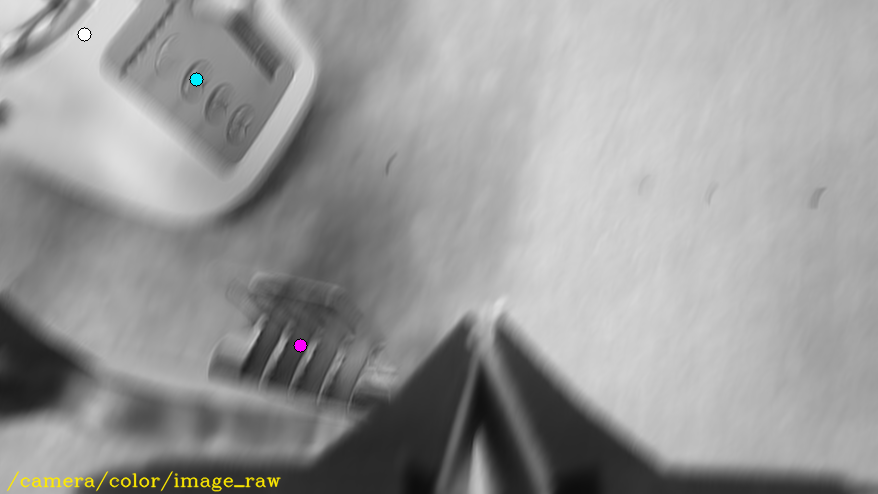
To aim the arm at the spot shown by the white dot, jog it 17.7 cm to the left and 3.0 cm up.
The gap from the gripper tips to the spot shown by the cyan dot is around 28.8 cm.
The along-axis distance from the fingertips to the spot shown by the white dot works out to 19.1 cm.
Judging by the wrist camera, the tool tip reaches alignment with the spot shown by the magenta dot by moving down.
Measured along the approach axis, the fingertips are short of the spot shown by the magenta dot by 22.2 cm.
